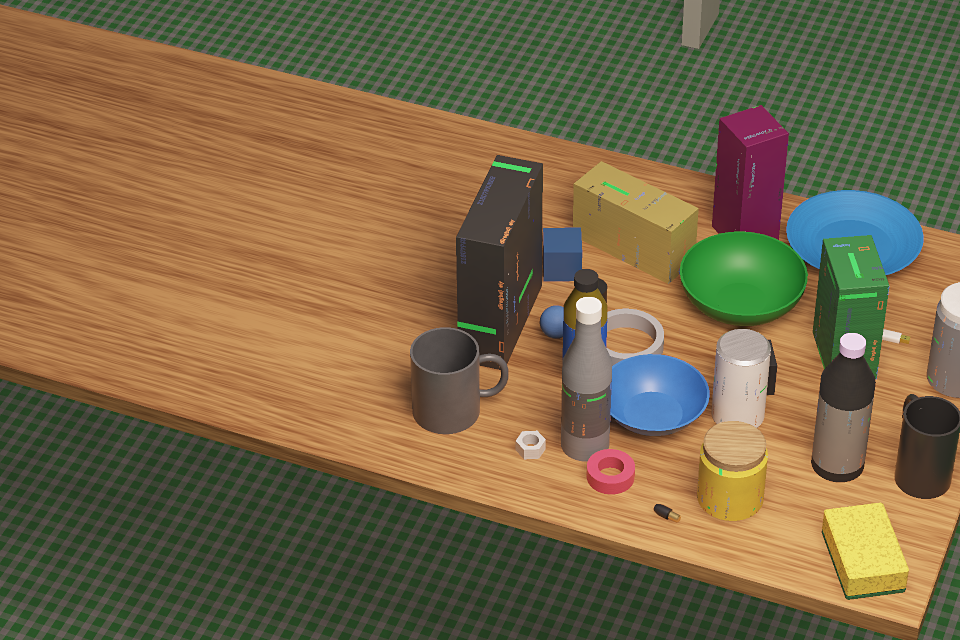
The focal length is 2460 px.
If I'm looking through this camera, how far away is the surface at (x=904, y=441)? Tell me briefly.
It's about 9.6 feet away.
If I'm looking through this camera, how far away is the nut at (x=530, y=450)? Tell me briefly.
It's about 9.9 feet away.
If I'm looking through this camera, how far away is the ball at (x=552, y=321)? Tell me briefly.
It's about 10.3 feet away.
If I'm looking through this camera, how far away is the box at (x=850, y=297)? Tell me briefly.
It's about 9.9 feet away.
